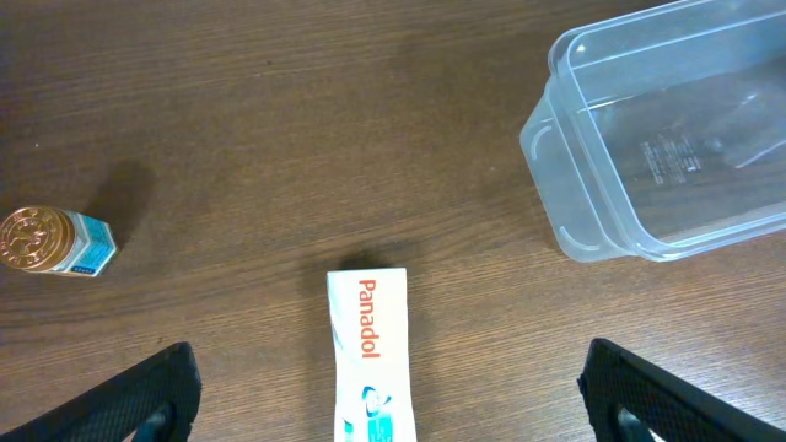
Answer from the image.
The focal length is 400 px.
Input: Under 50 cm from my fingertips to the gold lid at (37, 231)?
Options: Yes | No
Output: Yes
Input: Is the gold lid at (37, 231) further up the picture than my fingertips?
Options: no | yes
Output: yes
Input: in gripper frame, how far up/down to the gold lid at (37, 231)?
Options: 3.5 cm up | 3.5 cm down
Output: 3.5 cm down
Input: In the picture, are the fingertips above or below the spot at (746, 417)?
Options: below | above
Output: above
